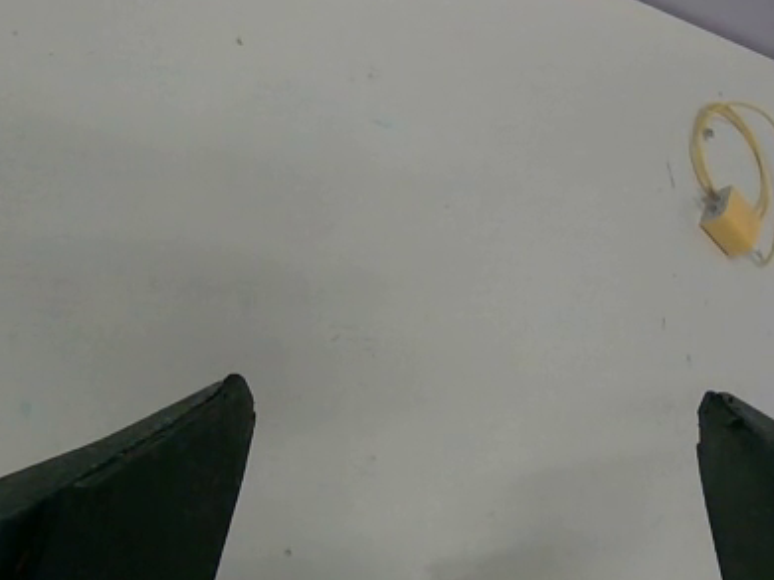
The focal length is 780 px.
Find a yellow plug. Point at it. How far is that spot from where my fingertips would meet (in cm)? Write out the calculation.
Where the fingertips would meet: at (472, 404), depth ≈ 14.9 cm
Yellow plug: at (729, 218), depth ≈ 63.7 cm
Forward = object depth - fingertip depth = 63.7 - 14.9 = 48.8 cm
Right of the fingertips ≈ 19.1 cm
Down from the fingertips ≈ -9.4 cm
Straight-line distance = √(forward² + right² + down²) = √(48.8² + 19.1² + (-9.4)²) = 53.2 cm
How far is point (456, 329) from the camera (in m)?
0.464
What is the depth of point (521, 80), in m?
0.558
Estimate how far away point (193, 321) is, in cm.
36.7
